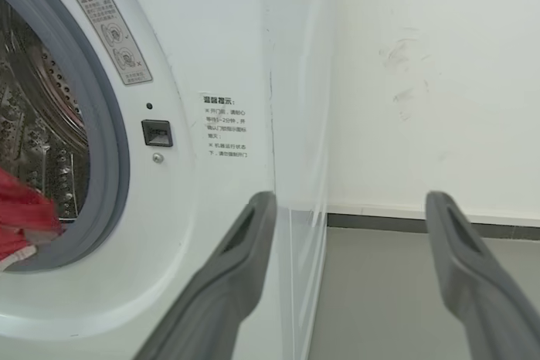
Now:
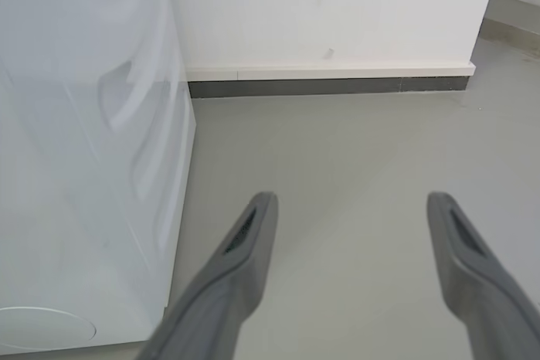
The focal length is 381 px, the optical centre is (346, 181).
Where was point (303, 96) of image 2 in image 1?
[420, 233]
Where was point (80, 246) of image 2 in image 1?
out of view
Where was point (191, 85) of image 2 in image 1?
[327, 216]
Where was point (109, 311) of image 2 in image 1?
out of view
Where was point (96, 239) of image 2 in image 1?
[277, 359]
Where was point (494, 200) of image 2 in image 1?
out of view
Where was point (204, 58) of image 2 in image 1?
[340, 194]
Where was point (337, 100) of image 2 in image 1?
hidden
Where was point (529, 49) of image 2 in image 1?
out of view
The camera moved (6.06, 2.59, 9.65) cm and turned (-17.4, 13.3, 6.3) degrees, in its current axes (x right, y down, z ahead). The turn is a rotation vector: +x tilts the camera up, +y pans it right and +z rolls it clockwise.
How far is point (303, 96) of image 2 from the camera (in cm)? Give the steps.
In image 1: (420, 233)
Lens distortion: small
Without the rotation = (420, 233) rotated by (17.4, -13.3, -6.3) degrees = (329, 113)
Disparity in x = 329 - 303 = 26 px
Pixels from centre = 329 - 346 = -17 px
Depth = (focal length * move right - pixels from centre * move ahead) / disparity = (381 * 6.06 - (-17) * 9.65) / 26 = (2308.86 - (-164.05)) / 26 = 2472.91 / 26 = 95.1 cm
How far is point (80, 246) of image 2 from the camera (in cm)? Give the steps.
In image 1: out of view, so can't triangulate
Depth by eye ~ 32.8 cm
